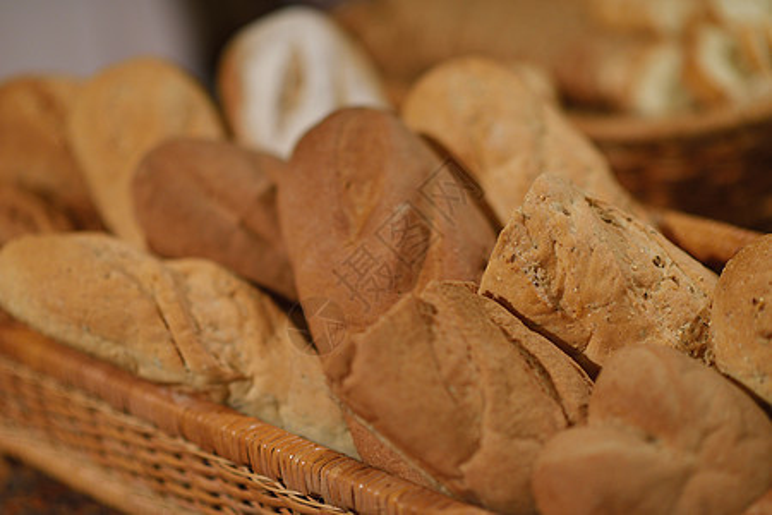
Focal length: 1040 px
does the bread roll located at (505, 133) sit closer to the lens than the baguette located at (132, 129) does Yes.
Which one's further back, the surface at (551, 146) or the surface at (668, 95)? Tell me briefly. It's the surface at (668, 95).
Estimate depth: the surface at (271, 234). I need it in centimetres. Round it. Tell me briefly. 53 centimetres or so.
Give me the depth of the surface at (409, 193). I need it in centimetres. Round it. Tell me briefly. Roughly 47 centimetres from the viewpoint.
